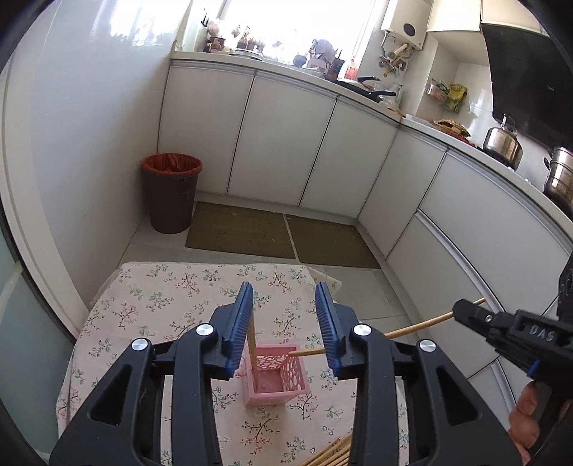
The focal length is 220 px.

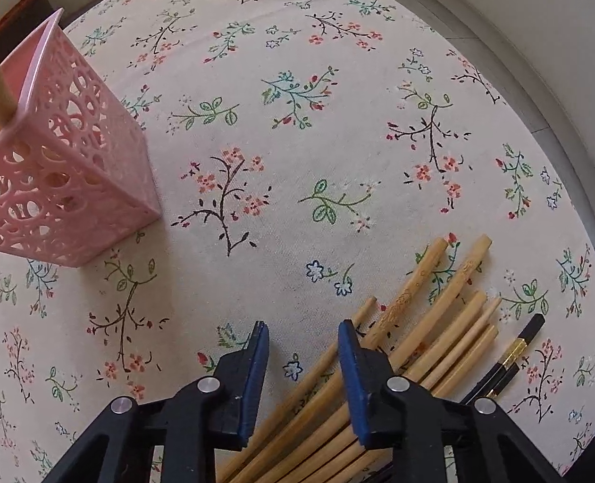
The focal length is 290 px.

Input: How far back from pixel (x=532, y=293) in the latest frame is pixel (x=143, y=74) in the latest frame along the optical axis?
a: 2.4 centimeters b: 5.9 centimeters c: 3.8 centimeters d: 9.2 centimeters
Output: c
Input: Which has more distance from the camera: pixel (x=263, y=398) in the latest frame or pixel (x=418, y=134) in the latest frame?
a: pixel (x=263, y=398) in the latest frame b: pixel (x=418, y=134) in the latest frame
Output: b
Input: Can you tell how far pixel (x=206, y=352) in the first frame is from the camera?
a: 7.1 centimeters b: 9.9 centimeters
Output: a
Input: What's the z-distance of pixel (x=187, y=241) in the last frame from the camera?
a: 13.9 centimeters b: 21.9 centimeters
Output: a
